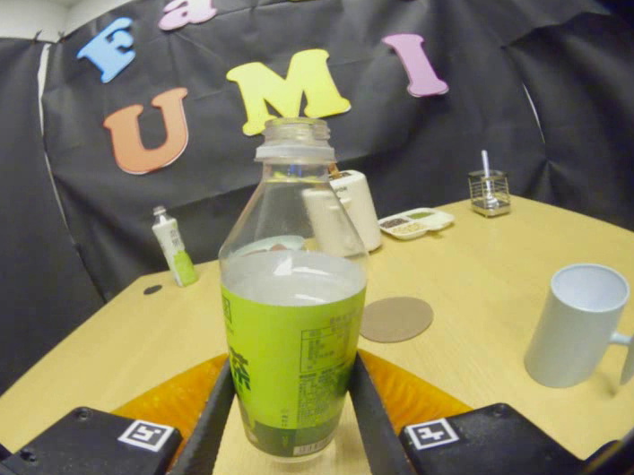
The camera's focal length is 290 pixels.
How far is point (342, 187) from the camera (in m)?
0.494
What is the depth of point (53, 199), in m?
0.685
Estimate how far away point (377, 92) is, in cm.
74.0
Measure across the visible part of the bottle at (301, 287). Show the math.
Actual size ≈ 5.3 cm
Edges: (222, 294), (364, 282)
Apparent size = sqrt((364 - 222)^2 + (294 - 282)^2) = 143 px
